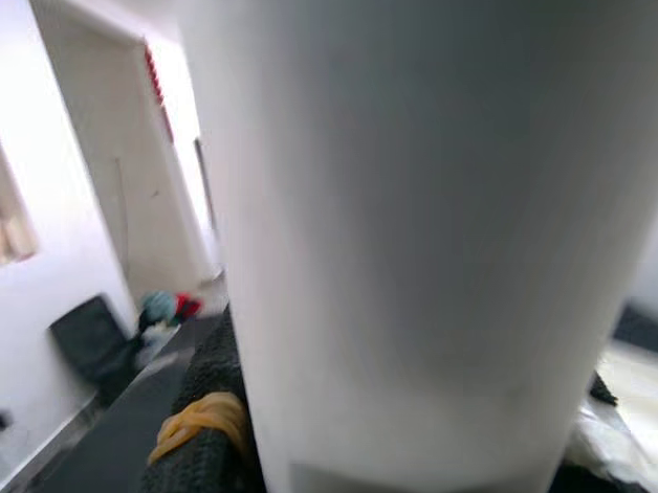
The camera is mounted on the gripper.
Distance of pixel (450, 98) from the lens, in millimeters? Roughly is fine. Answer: 41 mm
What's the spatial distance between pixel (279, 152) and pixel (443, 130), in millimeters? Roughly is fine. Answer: 17 mm
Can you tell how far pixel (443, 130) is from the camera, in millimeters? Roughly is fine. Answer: 42 mm
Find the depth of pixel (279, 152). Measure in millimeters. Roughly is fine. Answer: 46 mm
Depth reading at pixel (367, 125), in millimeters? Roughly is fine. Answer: 43 mm
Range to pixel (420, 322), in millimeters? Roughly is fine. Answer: 50 mm
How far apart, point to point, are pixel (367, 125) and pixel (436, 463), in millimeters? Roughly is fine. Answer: 48 mm
